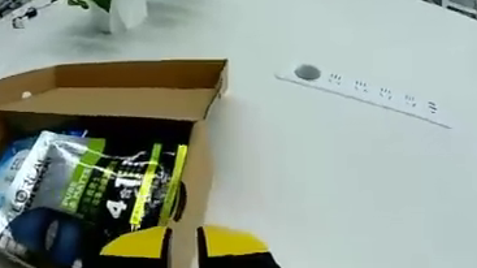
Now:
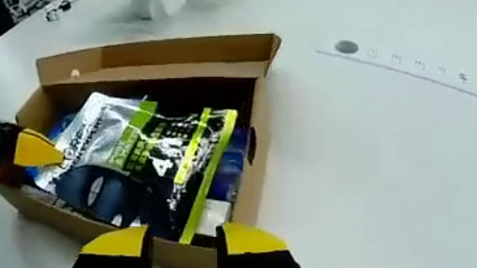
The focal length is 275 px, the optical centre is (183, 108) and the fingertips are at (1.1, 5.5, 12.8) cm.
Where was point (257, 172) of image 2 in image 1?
[193, 217]
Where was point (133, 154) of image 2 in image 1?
[85, 195]
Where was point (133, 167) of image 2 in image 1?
[87, 209]
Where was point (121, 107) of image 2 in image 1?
[70, 145]
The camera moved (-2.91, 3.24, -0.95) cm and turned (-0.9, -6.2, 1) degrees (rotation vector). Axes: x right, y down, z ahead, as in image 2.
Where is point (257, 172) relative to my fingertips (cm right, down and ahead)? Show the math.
Same point in image 1: (193, 217)
Lens distortion: too large to triangulate
Depth by eye ≈ 21.2 cm
Right of the camera ≈ 6.0 cm
Down from the camera ≈ 5.2 cm
From the fingertips = (right, down, depth) - fingertips = (6.0, 5.2, 21.2) - (1.1, 5.5, 12.8) = (4.9, -0.3, 8.4) cm
If I closed now, would that point be between the fingertips? no
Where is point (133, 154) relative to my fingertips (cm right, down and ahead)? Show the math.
Same point in image 1: (85, 195)
Lens distortion: too large to triangulate
Depth by eye ≈ 22.1 cm
Right of the camera = (x - centre x) · depth / focal length = (133 - 183) · 22.1 / 275 = -4.0 cm
Down from the camera = (y - centre y) · depth / focal length = (154 - 108) · 22.1 / 275 = 3.7 cm
From the fingertips = (right, down, depth) - fingertips = (-4.0, 3.7, 22.1) - (1.1, 5.5, 12.8) = (-5.1, -1.8, 9.3) cm
If I closed now, would that point be between the fingertips? no
